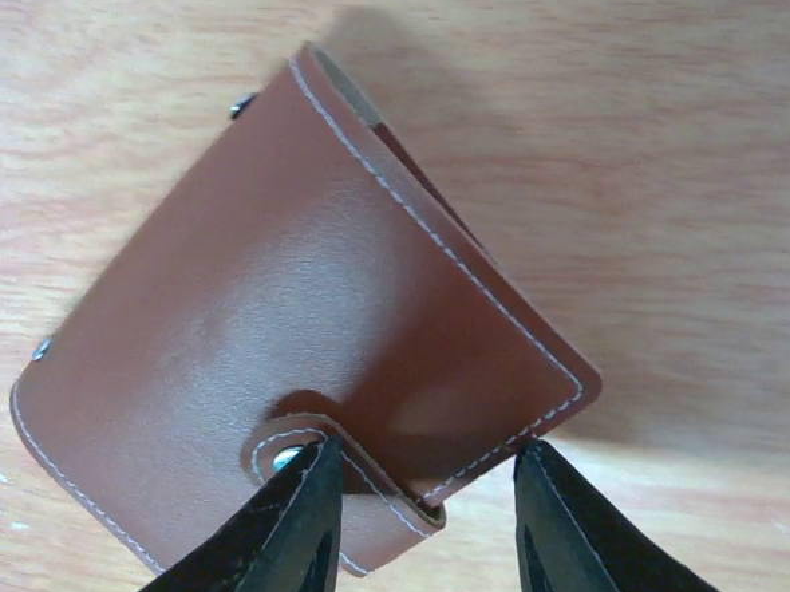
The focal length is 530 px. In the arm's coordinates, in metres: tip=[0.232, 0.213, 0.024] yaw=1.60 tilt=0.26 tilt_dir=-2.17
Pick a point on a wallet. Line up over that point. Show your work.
Wallet: pixel (301, 298)
Going straight down, the gripper lands at: (428, 468)
Offset right in the image ≈ -0.021 m
Offset up in the image ≈ 0.033 m
Image right, in the arm's axes = (cos(yaw), sin(yaw)) = (cos(1.60), sin(1.60)) = (-0.029, 1.000)
Image up, in the arm's axes = (-sin(yaw), cos(yaw)) = (-1.000, -0.029)
Move = offset right × image right + offset up × image up = -0.021 × (-0.029, 1.000) + 0.033 × (-1.000, -0.029) = (-0.032, -0.022) m
Target = tip + move = (0.232, 0.213) + (-0.032, -0.022) = (0.200, 0.191) m
Distance to move = √((-0.032)² + (-0.022)²) = 0.039 m
Lined up to begin with (within 0.02 m)? 0.039 ≥ 0.02, so no
